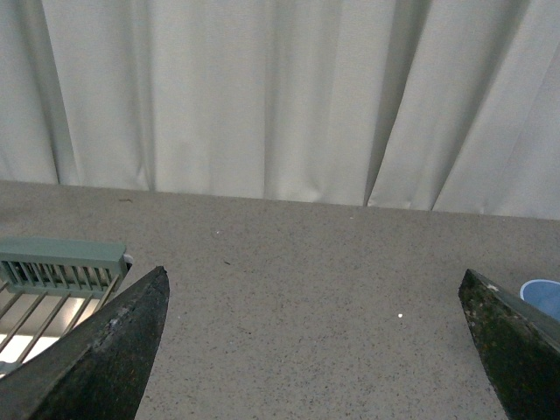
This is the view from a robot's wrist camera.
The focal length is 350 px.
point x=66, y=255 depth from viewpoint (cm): 46.6
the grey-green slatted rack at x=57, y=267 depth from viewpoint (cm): 47.8
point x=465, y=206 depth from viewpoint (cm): 65.0
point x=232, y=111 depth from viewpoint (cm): 56.8
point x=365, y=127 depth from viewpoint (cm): 56.5
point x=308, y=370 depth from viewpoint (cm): 37.4
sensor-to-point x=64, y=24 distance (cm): 49.9
